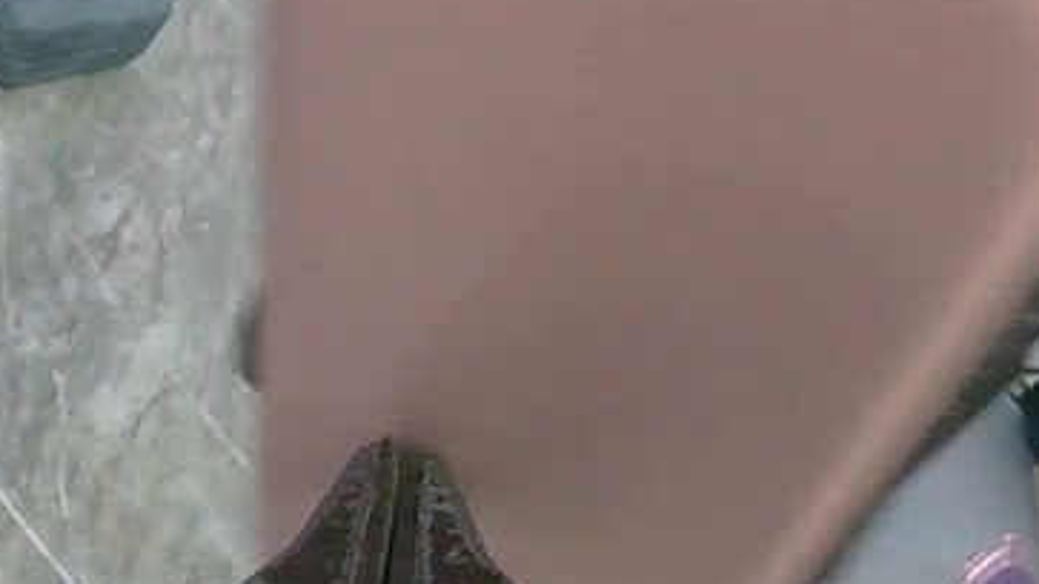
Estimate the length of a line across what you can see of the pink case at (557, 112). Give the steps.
Physical span ≈ 7.0 cm
Endpoints: (275, 3), (1028, 294)
Span in the image = √((1028 − 275)² + (294 − 3)²) = 807 px
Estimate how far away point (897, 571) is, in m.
0.691
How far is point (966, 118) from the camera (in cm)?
9.1
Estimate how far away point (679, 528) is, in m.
0.134
